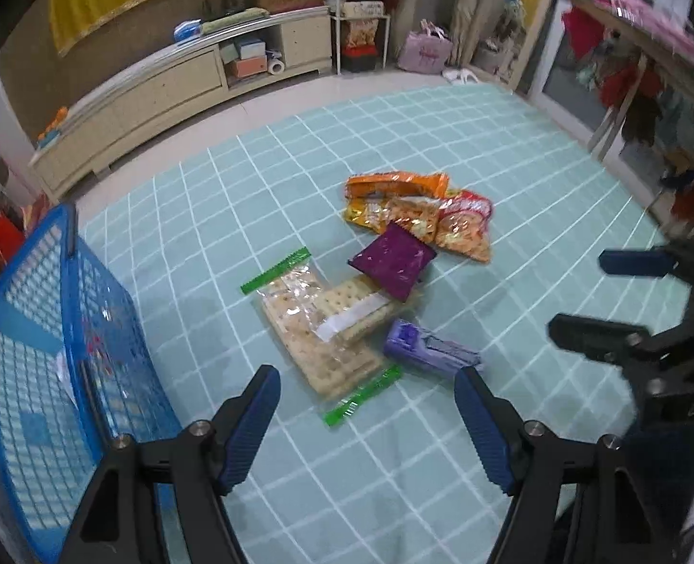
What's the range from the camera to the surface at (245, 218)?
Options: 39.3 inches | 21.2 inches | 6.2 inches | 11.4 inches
11.4 inches
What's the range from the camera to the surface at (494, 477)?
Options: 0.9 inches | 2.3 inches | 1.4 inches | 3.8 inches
2.3 inches
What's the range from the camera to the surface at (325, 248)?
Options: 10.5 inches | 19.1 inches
10.5 inches
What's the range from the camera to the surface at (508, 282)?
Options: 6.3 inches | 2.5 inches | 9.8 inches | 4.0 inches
9.8 inches
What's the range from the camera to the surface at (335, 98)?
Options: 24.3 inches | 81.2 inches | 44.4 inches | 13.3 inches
44.4 inches
